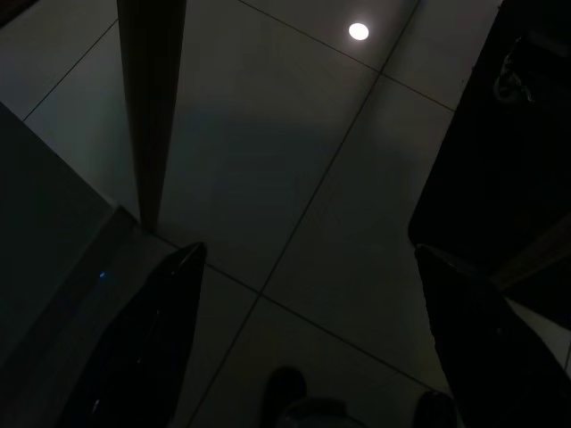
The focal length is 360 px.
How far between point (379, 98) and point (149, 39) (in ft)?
2.19

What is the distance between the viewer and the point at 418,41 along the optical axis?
0.88 meters

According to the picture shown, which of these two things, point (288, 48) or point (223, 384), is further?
point (288, 48)

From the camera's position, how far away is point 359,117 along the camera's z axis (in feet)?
2.70

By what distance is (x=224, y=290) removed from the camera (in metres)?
0.66

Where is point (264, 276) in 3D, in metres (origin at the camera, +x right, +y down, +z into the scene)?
(-0.038, 0.120, 0.675)

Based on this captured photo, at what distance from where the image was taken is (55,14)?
2.744 feet

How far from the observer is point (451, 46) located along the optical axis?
889 mm

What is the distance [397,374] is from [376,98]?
23.58 inches

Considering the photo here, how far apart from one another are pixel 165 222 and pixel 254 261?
0.18m

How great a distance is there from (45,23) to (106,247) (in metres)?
0.60

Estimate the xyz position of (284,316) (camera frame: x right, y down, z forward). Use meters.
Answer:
(0.000, 0.190, 0.659)

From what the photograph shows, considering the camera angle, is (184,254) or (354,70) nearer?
(184,254)

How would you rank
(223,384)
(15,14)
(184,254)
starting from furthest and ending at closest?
(15,14), (223,384), (184,254)

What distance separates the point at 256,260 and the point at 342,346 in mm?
224

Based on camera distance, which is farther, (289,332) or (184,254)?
(289,332)

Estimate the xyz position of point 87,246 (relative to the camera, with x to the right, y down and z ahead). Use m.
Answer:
(-0.321, 0.054, 0.578)

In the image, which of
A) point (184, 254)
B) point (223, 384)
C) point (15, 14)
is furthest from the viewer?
point (15, 14)

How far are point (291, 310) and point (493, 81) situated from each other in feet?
2.11

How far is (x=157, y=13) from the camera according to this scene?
0.848 ft

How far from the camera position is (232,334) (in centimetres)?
63.7

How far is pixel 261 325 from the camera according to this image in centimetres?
64.9

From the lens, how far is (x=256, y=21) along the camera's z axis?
0.86 metres
